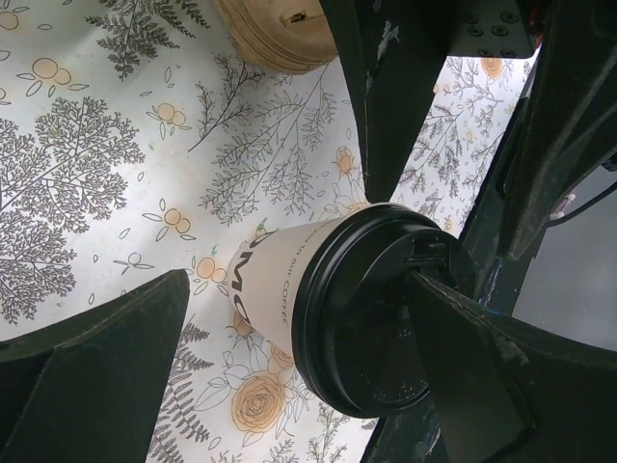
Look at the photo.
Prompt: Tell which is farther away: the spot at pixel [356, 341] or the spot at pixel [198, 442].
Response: spot at pixel [198, 442]

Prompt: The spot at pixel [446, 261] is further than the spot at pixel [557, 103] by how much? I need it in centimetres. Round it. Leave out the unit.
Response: 5

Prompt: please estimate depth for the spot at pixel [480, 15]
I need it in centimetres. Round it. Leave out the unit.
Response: 14

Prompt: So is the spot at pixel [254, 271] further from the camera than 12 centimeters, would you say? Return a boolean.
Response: true

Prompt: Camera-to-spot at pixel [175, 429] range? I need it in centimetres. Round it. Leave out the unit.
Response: 22

